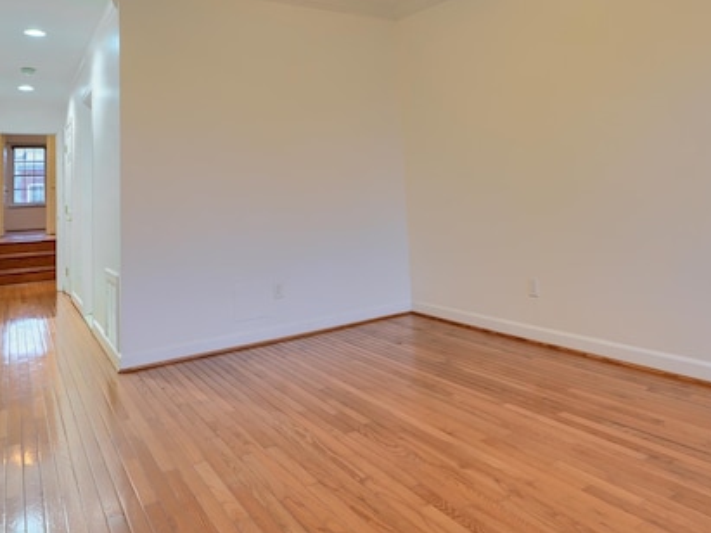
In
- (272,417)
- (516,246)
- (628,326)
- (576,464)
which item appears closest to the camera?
(576,464)

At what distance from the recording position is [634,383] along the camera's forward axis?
9.72 ft

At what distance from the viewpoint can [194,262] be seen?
3.73m

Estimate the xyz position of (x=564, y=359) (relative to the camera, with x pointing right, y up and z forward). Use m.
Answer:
(1.35, -0.59, 3.42)

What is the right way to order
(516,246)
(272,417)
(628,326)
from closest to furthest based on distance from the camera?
(272,417) < (628,326) < (516,246)

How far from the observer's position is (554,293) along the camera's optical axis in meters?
3.62

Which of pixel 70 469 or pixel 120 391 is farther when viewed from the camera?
pixel 120 391

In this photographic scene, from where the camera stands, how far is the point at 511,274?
388cm

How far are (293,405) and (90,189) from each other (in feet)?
10.7

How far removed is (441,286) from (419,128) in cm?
138

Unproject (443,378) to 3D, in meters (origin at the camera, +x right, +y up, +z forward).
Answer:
(0.52, -0.65, 3.15)

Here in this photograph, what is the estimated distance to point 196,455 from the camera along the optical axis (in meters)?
2.31

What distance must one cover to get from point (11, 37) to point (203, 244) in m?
2.59

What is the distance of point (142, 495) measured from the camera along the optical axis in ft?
6.59

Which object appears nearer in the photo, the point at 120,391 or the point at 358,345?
the point at 120,391

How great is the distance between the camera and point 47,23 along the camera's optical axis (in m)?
3.98

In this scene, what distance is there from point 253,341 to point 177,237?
3.12ft

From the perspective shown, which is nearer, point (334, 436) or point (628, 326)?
point (334, 436)

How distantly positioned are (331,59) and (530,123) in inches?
67.4

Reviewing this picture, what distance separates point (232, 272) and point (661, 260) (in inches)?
111

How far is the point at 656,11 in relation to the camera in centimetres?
286

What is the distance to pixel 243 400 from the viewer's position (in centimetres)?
292

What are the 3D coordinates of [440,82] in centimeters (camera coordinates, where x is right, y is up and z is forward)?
(71, 154, 427)
